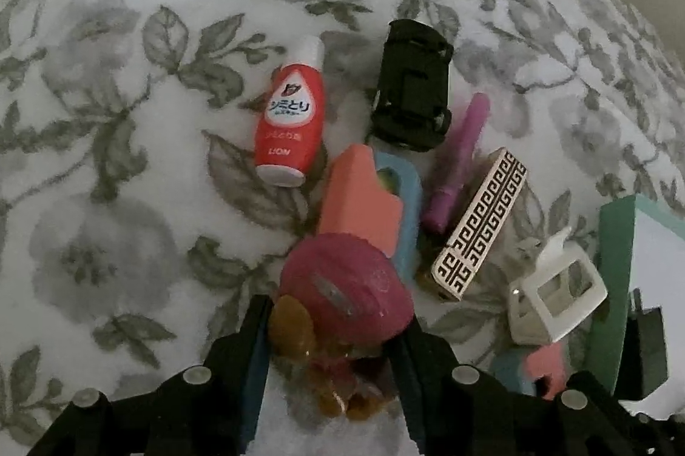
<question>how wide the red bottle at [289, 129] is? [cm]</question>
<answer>2.5</answer>
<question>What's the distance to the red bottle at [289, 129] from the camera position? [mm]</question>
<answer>146</answer>
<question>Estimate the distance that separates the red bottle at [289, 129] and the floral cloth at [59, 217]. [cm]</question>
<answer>11.1</answer>
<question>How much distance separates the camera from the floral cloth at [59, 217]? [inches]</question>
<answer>5.4</answer>
